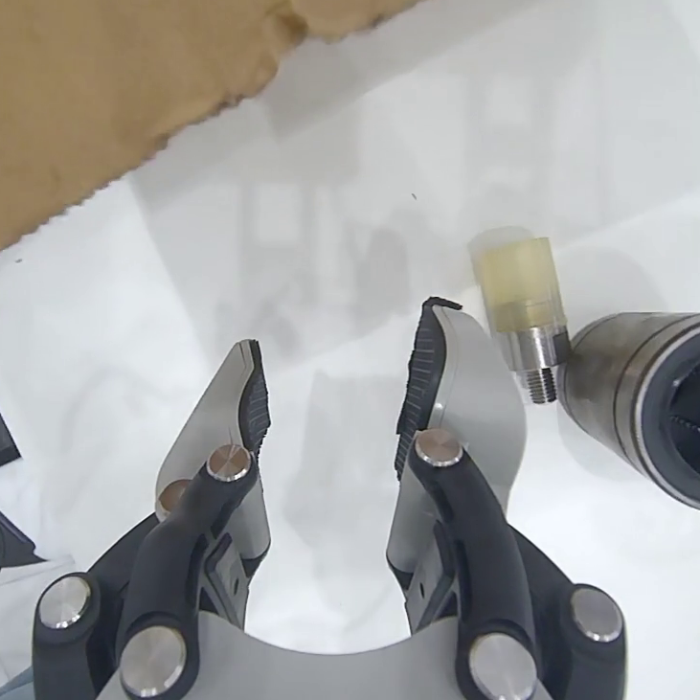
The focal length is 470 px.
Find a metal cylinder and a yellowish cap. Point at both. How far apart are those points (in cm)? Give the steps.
Metal cylinder: at (693, 407), depth ≈ 16.1 cm
Yellowish cap: at (520, 303), depth ≈ 17.8 cm
Difference in the image plane ≈ 6.5 cm
Depth difference = 17.8 - 16.1 = 1.7 cm
Straight-line distance = √(difference in the image plane² + depth difference²) = √(6.5² + 1.7²) = 6.7 cm
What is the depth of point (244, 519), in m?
0.08
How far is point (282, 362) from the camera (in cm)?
20.8
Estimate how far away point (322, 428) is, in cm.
20.7
